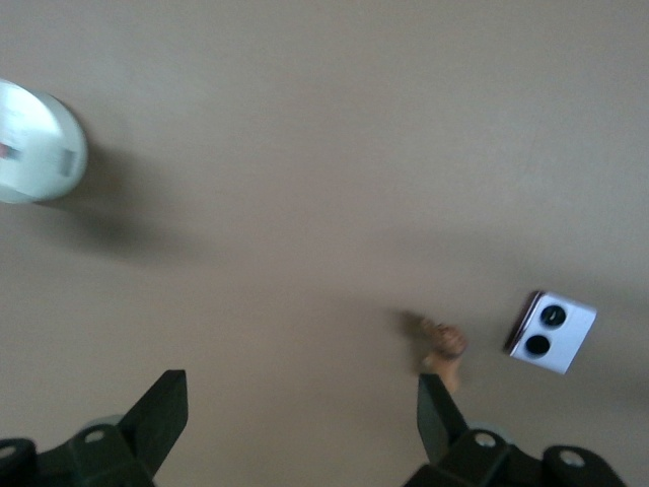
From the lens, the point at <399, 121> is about 42.1 centimeters away.
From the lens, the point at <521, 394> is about 49.6 centimeters away.
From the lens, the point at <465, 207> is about 44.3 centimeters away.
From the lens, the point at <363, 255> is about 45.3 centimeters away.
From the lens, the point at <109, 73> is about 40.6 centimeters away.
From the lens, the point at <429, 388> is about 13.6 centimeters away.
